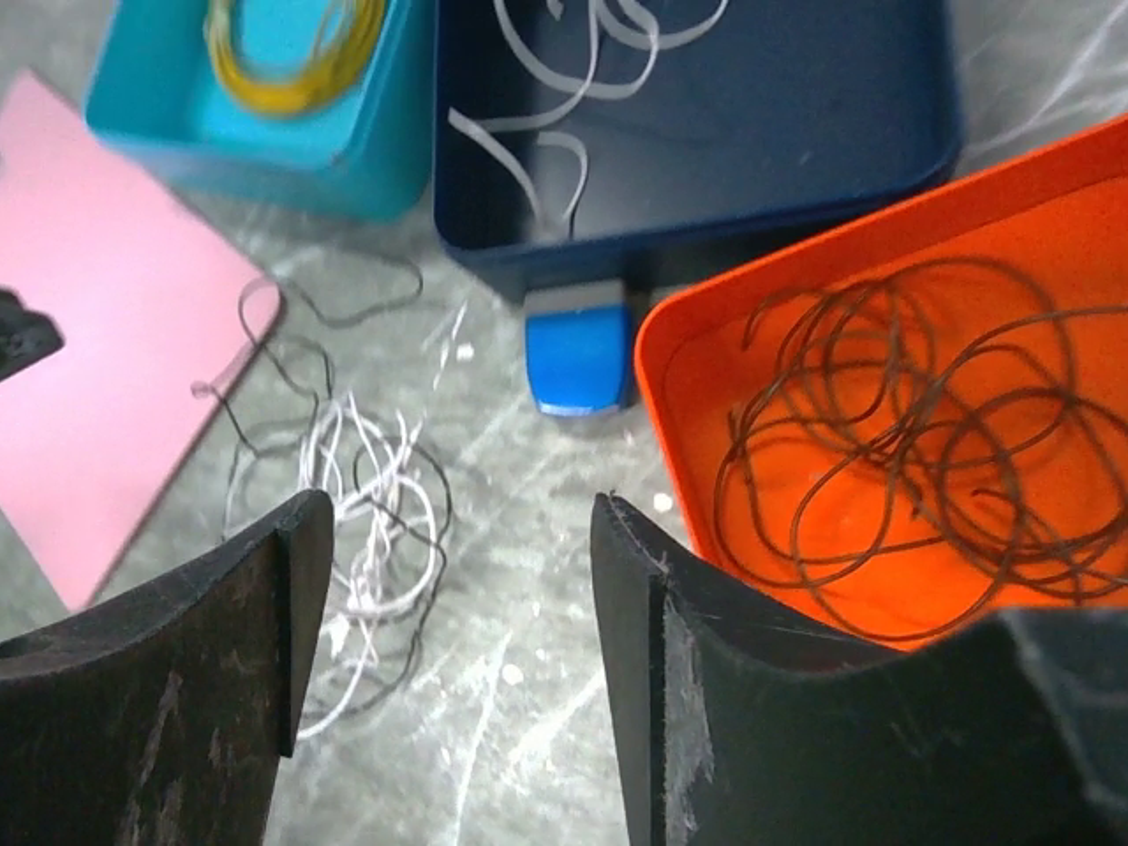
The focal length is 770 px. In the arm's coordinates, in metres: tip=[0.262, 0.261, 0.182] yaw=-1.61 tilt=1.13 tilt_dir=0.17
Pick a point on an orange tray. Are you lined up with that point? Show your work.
Orange tray: at (1095, 212)
Where the gripper would land if lowered vertically: (652, 551)
Error right in the picture ≈ 0.157 m
Error up in the picture ≈ 0.111 m
Picture right, in the arm's axes = (cos(yaw), sin(yaw)) = (cos(-1.61), sin(-1.61)) = (-0.039, -0.999)
Picture up, in the arm's axes = (-sin(yaw), cos(yaw)) = (0.999, -0.039)
Move = error right · picture right + error up · picture up = 0.157 · (-0.039, -0.999) + 0.111 · (0.999, -0.039) = (0.105, -0.161) m
Target = tip + move = (0.262, 0.261) + (0.105, -0.161) = (0.367, 0.100) m
Distance to move = √(0.105² + (-0.161)²) = 0.192 m
Lined up (within 0.02 m)? 0.192 ≥ 0.02, so no
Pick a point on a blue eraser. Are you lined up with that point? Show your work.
Blue eraser: at (577, 333)
Where the gripper would land if lowered vertically: (652, 551)
Error right in the picture ≈ -0.022 m
Error up in the picture ≈ 0.085 m
Picture right, in the arm's axes = (cos(yaw), sin(yaw)) = (cos(-1.61), sin(-1.61)) = (-0.039, -0.999)
Picture up, in the arm's axes = (-sin(yaw), cos(yaw)) = (0.999, -0.039)
Move = error right · picture right + error up · picture up = -0.022 · (-0.039, -0.999) + 0.085 · (0.999, -0.039) = (0.086, 0.019) m
Target = tip + move = (0.262, 0.261) + (0.086, 0.019) = (0.348, 0.280) m
Distance to move = √(0.086² + 0.019²) = 0.088 m
Lined up (within 0.02 m)? 0.088 ≥ 0.02, so no
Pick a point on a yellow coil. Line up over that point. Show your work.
Yellow coil: at (291, 96)
Where the gripper would land if lowered vertically: (652, 551)
Error right in the picture ≈ -0.178 m
Error up in the picture ≈ 0.239 m
Picture right, in the arm's axes = (cos(yaw), sin(yaw)) = (cos(-1.61), sin(-1.61)) = (-0.039, -0.999)
Picture up, in the arm's axes = (-sin(yaw), cos(yaw)) = (0.999, -0.039)
Move = error right · picture right + error up · picture up = -0.178 · (-0.039, -0.999) + 0.239 · (0.999, -0.039) = (0.246, 0.169) m
Target = tip + move = (0.262, 0.261) + (0.246, 0.169) = (0.508, 0.430) m
Distance to move = √(0.246² + 0.169²) = 0.298 m
Already lined up (within 0.02 m)? 0.298 ≥ 0.02, so no
